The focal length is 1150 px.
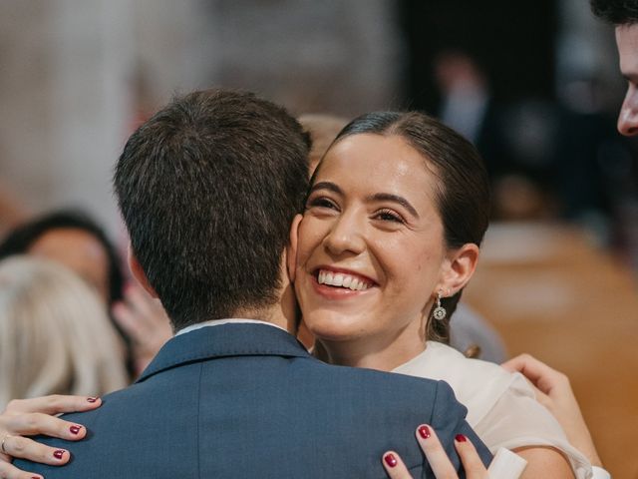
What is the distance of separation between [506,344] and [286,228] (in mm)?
5320

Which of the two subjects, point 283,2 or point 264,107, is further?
point 283,2

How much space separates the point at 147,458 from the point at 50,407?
0.29 meters

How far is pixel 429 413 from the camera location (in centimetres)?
193

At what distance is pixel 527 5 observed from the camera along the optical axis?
1578cm

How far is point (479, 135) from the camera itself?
39.7 feet

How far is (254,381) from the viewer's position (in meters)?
1.96

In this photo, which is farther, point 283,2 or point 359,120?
point 283,2

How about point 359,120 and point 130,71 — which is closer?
point 359,120

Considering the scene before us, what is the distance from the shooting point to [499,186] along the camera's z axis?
1286cm

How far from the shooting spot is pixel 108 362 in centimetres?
340

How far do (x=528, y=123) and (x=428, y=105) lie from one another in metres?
1.30

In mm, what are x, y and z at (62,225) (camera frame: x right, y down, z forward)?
(-995, -56, 4445)

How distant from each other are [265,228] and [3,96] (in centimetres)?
734

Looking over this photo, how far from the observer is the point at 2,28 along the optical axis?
891 centimetres

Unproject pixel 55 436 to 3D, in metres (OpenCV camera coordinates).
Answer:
(-0.47, 0.35, 2.03)

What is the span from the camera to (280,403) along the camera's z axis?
1.93 m

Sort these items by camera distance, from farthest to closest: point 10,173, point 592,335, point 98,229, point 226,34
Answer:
point 226,34 → point 10,173 → point 592,335 → point 98,229

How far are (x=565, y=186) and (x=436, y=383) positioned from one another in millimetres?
10053

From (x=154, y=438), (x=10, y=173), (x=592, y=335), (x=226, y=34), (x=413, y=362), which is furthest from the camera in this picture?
(x=226, y=34)

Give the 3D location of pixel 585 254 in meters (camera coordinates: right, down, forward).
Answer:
(2.37, 0.14, 10.19)

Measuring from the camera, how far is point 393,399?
1.92m

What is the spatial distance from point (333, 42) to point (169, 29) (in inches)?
123
